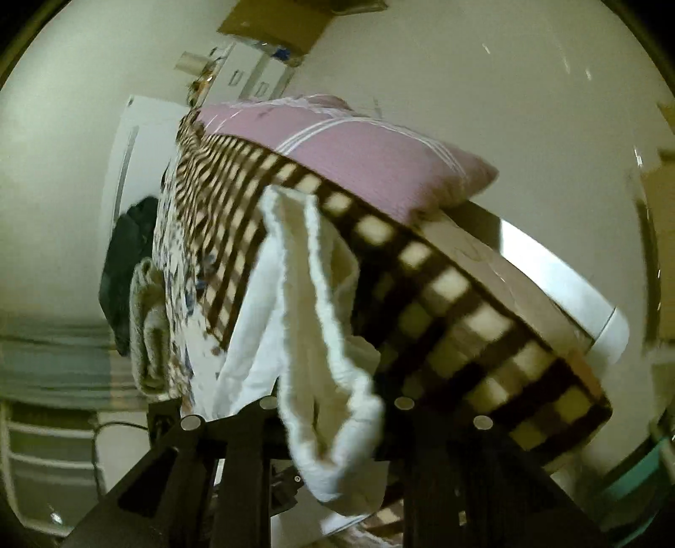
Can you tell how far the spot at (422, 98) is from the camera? 21.5 in
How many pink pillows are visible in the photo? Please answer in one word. One
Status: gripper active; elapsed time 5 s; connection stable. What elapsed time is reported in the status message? 5 s
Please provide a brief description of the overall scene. The photo shows an indoor room at a tilted angle, with a black gripper at the bottom edge and a white cloth in front of it. Behind the cloth are a brown and cream checked blanket, a pink pillow with white stripes and a patterned fabric. A pale, shiny floor, a white cabinet and curtains are also visible.
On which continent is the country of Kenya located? Africa
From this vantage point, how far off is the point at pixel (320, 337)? 3.7 in
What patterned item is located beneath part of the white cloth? A brown and cream checked blanket
